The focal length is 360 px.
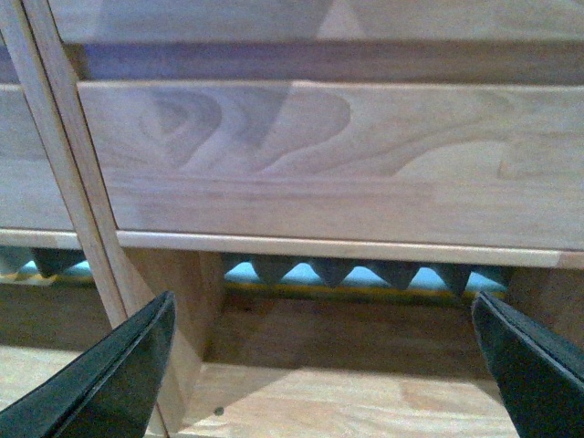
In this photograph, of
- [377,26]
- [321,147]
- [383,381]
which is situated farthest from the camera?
[383,381]

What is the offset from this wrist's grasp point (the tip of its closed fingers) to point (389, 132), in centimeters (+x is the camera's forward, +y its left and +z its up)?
(17.4, -6.5, 9.1)

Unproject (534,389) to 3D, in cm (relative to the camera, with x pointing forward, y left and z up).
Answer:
(7.9, -5.3, -3.6)

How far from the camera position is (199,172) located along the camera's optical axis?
12.23 inches

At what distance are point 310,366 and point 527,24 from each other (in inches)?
22.52

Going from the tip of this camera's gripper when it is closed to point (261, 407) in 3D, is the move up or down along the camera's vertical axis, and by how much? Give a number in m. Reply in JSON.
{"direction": "down", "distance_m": 0.272}

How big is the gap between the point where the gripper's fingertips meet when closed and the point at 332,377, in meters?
0.578

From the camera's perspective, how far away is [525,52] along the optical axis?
0.243 meters

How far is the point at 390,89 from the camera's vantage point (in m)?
0.259

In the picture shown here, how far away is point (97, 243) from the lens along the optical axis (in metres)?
0.359

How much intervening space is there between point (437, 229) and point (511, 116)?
4.18 inches

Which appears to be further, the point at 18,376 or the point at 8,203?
the point at 18,376

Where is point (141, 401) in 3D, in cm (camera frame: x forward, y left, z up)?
(8.3, 3.5, -4.1)

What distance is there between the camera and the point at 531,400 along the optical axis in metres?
0.080

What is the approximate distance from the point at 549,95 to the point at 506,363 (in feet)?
0.802

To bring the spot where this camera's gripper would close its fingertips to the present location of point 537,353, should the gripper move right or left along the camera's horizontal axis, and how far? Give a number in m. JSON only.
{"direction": "right", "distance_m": 0.045}

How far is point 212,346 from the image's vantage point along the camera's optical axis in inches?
26.86

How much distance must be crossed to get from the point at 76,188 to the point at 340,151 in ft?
0.788

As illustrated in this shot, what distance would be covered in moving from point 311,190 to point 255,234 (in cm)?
7.1

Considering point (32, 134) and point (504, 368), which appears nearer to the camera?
point (504, 368)

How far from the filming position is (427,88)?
0.256 m

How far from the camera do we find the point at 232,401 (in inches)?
23.13

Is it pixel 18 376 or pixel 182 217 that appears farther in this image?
pixel 18 376

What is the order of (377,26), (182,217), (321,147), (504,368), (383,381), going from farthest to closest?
(383,381)
(182,217)
(321,147)
(377,26)
(504,368)

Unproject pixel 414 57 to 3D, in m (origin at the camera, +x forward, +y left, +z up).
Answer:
(0.250, -0.085, 0.115)

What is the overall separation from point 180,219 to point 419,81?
0.233 m

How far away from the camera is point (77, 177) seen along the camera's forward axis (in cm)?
32.6
